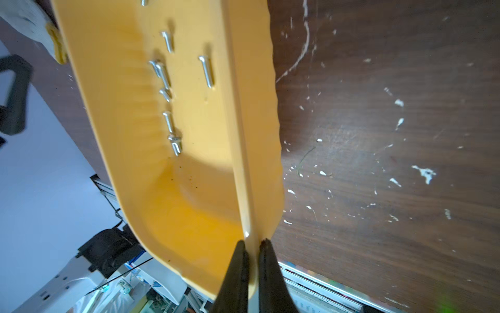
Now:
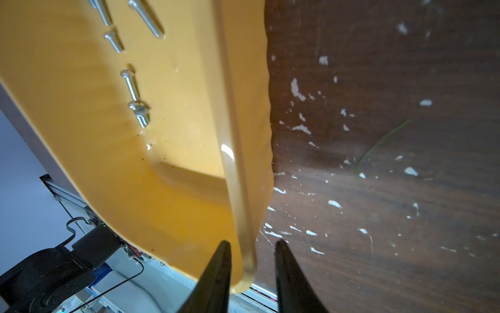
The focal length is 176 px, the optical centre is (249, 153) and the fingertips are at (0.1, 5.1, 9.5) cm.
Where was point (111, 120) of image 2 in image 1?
[151, 145]
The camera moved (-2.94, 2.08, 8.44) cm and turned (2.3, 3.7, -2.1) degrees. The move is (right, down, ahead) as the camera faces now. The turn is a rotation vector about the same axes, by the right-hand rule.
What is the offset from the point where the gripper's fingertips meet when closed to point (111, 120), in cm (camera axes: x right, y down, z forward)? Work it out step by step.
Match in image 1: (151, 145)
Lens distortion: small
Corrected for the turn = (151, 145) rotated by (-2.3, -3.7, 2.1) degrees = (136, 148)
Shift in y = 148 - 120 = 28 px
Pixels from centre = 148 - 153 = -5 px
Depth = (focal length * move down - pixels from centre * move ahead) / shift = (176 * 2.08 - (-5) * 8.44) / 28 = (366.08 - (-42.2)) / 28 = 408.28 / 28 = 14.6 cm
Right of the camera ~ -11.6 cm
Down from the camera ~ -2.5 cm
From the fingertips = (right, down, depth) - fingertips = (-11.6, -2.5, 14.6) - (0.1, 5.1, 9.5) = (-11.7, -7.6, 5.1) cm
Between the fingers? no
